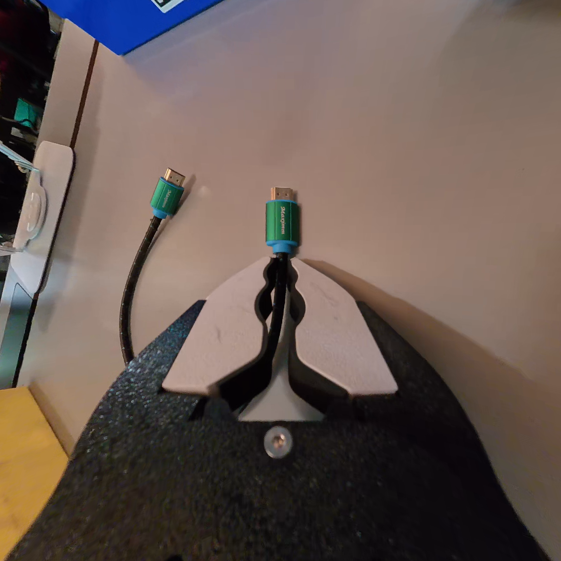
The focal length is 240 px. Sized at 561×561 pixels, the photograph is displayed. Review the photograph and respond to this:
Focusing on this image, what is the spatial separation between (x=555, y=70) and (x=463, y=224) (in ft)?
0.222

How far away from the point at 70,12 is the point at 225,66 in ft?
0.636

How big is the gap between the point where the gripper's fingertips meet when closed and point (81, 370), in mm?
283

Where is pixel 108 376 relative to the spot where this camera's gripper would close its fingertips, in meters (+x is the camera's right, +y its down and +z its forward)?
(-0.174, 0.108, 0.096)

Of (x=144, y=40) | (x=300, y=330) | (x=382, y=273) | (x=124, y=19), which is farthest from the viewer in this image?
(x=144, y=40)

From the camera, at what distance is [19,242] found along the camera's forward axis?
39.7cm

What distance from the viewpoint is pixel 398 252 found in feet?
0.389

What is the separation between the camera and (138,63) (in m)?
0.267

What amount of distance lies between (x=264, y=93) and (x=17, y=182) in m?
1.894

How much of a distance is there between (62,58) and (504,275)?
0.663m

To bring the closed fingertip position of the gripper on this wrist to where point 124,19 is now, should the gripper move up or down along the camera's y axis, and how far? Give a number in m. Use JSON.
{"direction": "up", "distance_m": 0.251}

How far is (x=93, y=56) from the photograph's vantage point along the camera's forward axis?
338mm

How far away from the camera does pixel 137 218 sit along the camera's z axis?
0.240 meters

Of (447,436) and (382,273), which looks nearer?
(447,436)

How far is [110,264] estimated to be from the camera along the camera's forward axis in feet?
0.845

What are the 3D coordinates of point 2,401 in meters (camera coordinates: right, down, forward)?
(-0.353, 0.154, 0.299)

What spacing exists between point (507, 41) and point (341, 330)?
0.149 meters

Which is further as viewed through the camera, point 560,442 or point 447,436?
point 560,442

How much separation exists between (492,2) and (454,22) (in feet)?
0.048

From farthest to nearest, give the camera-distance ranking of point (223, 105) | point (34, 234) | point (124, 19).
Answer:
point (34, 234) > point (124, 19) > point (223, 105)

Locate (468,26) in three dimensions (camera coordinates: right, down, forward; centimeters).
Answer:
(9.0, -12.1, 11.2)

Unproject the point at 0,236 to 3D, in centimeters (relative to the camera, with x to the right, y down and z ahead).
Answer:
(-190.0, -29.8, 159.7)

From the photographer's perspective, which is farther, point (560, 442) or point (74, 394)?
point (74, 394)

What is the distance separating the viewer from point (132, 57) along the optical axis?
27.6cm

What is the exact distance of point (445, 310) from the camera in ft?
0.351

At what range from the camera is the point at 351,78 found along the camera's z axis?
139 millimetres

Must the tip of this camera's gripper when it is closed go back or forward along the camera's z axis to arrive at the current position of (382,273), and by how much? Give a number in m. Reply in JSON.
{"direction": "back", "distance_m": 0.021}
